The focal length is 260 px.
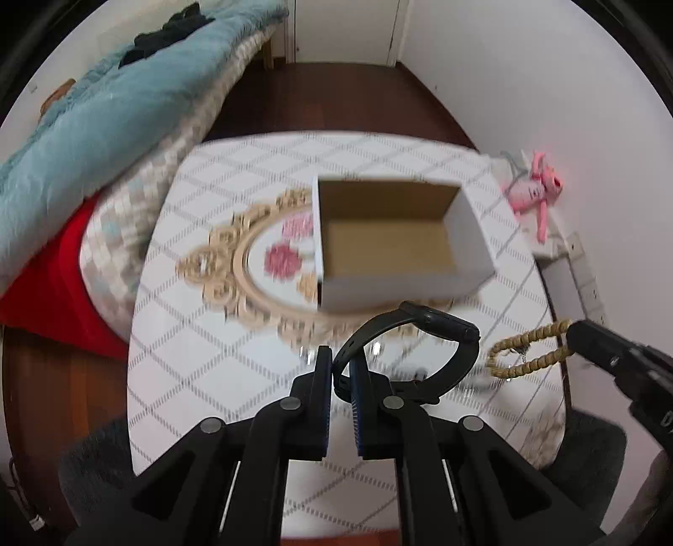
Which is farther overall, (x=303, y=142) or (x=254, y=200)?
(x=303, y=142)

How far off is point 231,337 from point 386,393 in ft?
0.66

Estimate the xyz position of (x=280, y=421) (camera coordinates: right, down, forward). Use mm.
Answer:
(-18, 41, 69)

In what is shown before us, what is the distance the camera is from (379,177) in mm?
260

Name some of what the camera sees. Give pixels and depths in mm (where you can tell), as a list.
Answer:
- flower-patterned tabletop [219,357]: 237 mm
- blue blanket [84,117]
- bed [139,139]: 285 mm
- dark wooden floor [336,100]: 1231 mm
- pink plush toy [536,191]: 624 mm

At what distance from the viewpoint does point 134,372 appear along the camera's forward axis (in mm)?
216

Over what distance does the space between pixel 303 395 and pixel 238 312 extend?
195 millimetres

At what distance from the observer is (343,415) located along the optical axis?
8.91 inches

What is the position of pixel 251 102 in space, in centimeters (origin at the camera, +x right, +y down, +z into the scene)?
(-51.6, -108.7, 118.5)

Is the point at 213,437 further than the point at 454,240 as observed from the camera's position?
No

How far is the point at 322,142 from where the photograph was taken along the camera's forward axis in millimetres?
380

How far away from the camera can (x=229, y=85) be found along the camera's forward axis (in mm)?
559

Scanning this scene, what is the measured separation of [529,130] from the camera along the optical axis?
0.65 meters

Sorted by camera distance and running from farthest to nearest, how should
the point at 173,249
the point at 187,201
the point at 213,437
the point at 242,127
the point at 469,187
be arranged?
the point at 242,127
the point at 469,187
the point at 187,201
the point at 173,249
the point at 213,437

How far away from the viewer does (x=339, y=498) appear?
0.19 m

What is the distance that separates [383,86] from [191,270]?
1848 millimetres

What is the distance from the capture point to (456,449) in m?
0.06

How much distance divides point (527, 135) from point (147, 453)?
51.57 inches
